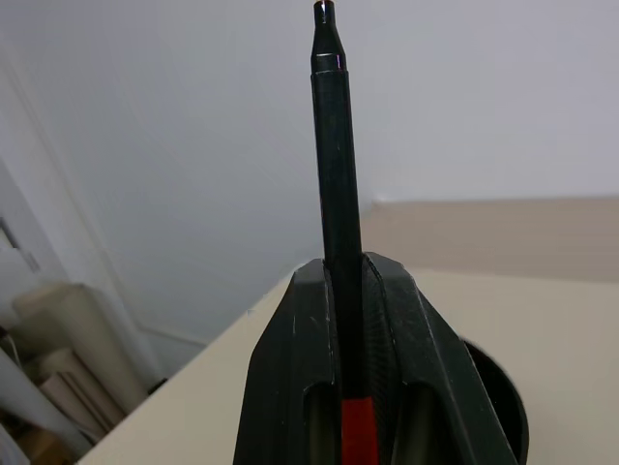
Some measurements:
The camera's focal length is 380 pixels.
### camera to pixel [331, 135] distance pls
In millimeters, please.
92

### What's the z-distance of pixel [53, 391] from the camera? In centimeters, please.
89.9

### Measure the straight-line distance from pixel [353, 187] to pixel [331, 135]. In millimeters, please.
14

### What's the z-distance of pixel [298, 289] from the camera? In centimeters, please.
7.8

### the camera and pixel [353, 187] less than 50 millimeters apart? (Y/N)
N.

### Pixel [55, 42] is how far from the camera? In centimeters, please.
80.4

